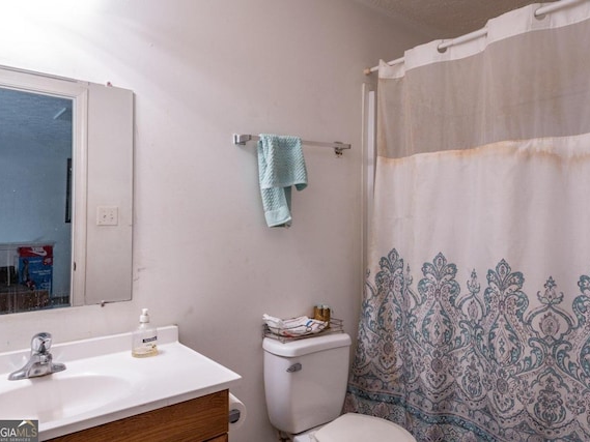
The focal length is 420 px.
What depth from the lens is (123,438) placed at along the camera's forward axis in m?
1.00

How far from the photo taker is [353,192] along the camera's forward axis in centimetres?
209

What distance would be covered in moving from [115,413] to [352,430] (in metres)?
0.94

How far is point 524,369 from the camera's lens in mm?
1501

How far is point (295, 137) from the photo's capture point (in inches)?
70.9

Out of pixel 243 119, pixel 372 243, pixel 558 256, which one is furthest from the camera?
pixel 372 243

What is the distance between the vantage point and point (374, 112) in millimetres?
2129

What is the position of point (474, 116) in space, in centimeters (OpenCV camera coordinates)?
(72, -42, 168)

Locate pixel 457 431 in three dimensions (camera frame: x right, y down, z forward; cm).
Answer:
(66, 86, 170)

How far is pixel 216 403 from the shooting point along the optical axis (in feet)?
3.74

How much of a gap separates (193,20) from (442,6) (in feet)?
4.25

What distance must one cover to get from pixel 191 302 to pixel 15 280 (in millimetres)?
559

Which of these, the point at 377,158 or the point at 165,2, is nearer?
the point at 165,2

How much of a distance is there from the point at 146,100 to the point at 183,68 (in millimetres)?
192

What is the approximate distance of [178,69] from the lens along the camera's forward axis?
1546 mm

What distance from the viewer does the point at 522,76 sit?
1512 millimetres

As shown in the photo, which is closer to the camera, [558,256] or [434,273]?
[558,256]

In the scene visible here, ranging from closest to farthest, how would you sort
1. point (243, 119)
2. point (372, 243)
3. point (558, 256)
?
point (558, 256) → point (243, 119) → point (372, 243)

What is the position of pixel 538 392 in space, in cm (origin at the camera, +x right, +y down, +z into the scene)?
(86, 61, 147)

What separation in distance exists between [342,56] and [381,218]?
0.81 metres

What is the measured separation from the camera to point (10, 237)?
1.24 meters

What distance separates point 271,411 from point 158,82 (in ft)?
4.42

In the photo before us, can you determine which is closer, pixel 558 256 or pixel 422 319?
pixel 558 256
